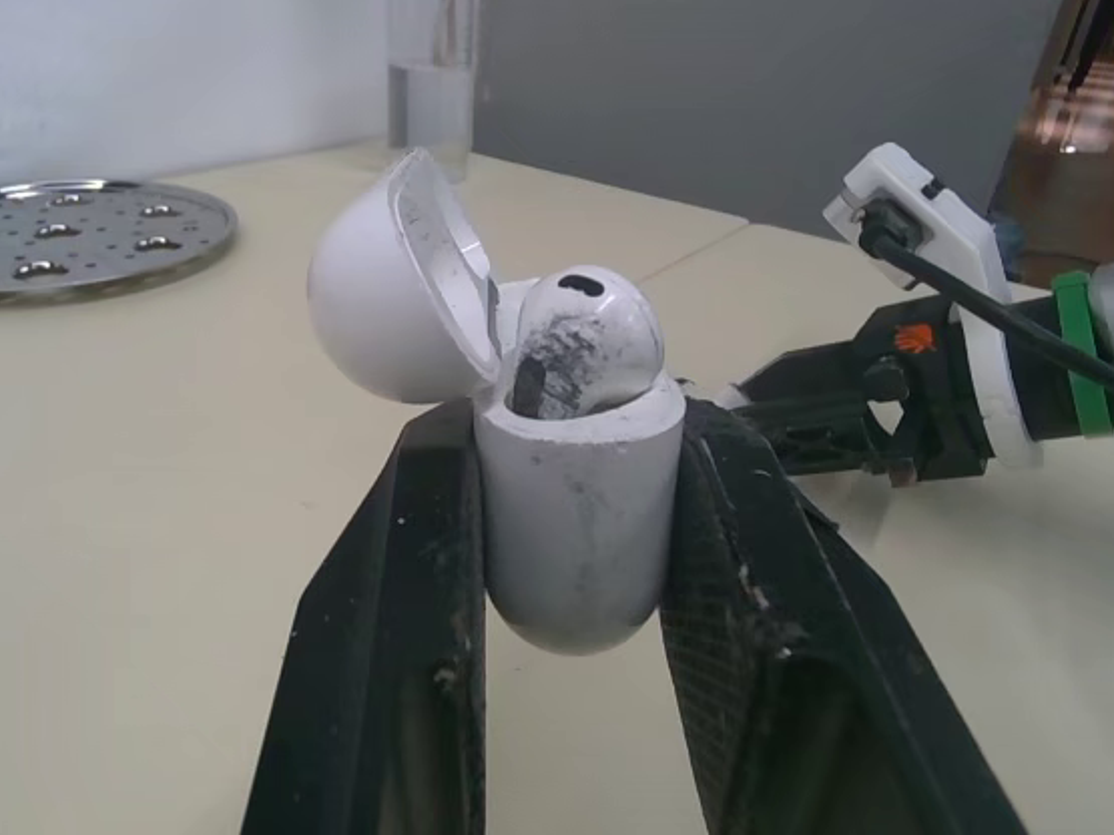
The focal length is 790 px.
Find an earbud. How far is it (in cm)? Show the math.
Position in the image: (589, 338)
Opposite edges: (586, 267), (586, 414)
Apparent size = 414 - 267 = 147 px
True size ≈ 1.5 cm
Depth = focal length · true size / apparent size = 790 · 1.5 / 147 = 8.1 cm
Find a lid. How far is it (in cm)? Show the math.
Position in the image: (402, 294)
Opposite edges: (356, 203), (453, 398)
Apparent size = √((453 - 356)² + (398 - 203)²) = 218 px
True size ≈ 2.1 cm
Depth = focal length · true size / apparent size = 790 · 2.1 / 218 = 7.6 cm
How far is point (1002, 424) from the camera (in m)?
0.238
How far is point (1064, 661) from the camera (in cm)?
23.1
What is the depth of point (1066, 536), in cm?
28.1
